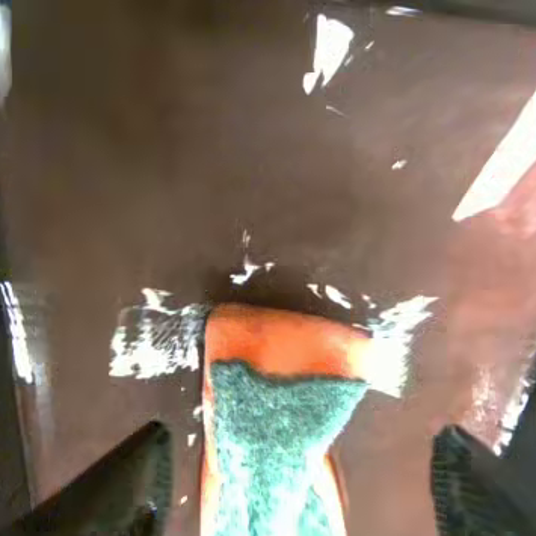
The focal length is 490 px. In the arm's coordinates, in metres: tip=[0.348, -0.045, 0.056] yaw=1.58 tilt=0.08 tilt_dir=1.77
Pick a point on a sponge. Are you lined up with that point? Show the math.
Sponge: at (280, 408)
Where the gripper would land: (287, 325)
Gap right in the image ≈ -0.003 m
Gap up in the image ≈ -0.016 m
Image right, in the arm's axes = (cos(yaw), sin(yaw)) = (cos(1.58), sin(1.58)) = (-0.009, 1.000)
Image up, in the arm's axes = (-sin(yaw), cos(yaw)) = (-1.000, -0.009)
Move = gap right × image right + gap up × image up = -0.003 × (-0.009, 1.000) + (-0.016) × (-1.000, -0.009) = (0.016, -0.003) m
Target = tip + move = (0.348, -0.045) + (0.016, -0.003) = (0.364, -0.048) m
Length of the move = √(0.016² + (-0.003)²) = 0.016 m
Lined up (within 0.02 m)? 0.016 < 0.02, so yes
